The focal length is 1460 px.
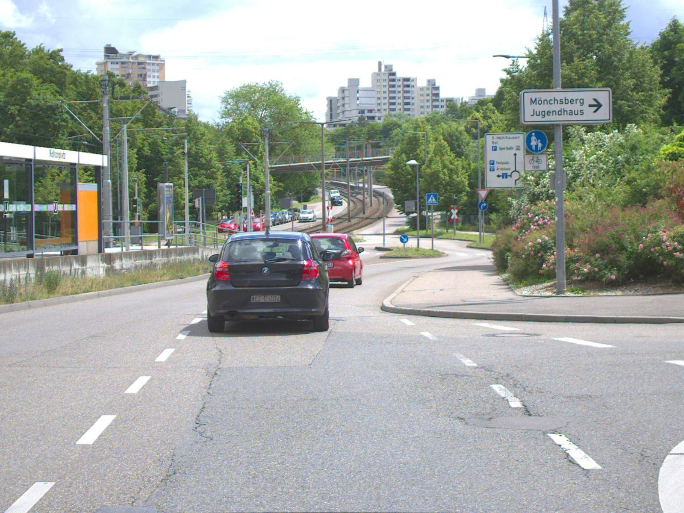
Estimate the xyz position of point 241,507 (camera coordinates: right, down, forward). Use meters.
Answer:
(-0.56, 1.39, 8.13)

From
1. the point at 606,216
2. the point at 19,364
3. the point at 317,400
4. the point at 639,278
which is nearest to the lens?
the point at 317,400

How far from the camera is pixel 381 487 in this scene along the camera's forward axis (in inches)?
348

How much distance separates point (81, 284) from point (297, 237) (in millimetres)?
12803

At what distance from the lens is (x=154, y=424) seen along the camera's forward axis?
1139 centimetres

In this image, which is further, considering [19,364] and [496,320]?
[496,320]

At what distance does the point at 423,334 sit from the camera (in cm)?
2016

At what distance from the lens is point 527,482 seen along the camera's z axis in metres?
9.03

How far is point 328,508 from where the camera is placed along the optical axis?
26.8ft

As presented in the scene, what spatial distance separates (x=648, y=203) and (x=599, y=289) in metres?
6.36

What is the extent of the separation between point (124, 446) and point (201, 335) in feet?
32.4

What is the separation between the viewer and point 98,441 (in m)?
10.6

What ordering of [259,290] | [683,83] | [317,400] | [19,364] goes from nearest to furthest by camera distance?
[317,400], [19,364], [259,290], [683,83]

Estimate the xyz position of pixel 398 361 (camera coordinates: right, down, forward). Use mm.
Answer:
(635, 1174, 16492)

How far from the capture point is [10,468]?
9.40 m

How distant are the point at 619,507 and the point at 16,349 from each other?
36.4 ft

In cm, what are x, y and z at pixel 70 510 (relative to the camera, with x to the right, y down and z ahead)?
(-149, 139, 803)

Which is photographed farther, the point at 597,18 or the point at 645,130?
the point at 597,18

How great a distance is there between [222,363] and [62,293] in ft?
45.0

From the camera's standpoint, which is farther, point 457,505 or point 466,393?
point 466,393

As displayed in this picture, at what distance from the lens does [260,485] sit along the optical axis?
8.84 m

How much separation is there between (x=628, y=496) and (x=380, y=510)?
1.54m

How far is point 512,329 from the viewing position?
2081 centimetres
